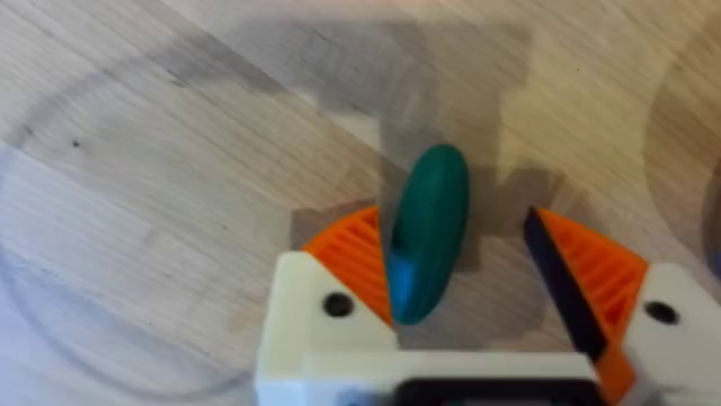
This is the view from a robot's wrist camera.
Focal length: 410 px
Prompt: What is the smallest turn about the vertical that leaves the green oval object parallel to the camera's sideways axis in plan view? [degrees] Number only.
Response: 81

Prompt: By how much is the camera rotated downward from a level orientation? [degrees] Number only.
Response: 76

